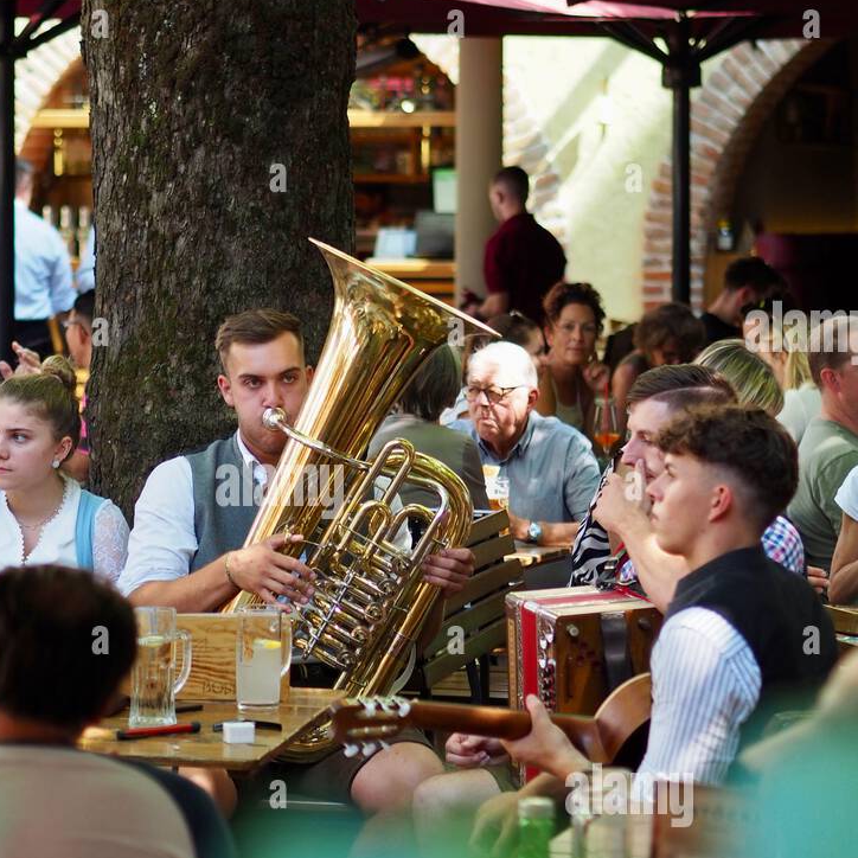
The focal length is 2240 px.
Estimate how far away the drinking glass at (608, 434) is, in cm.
771.9
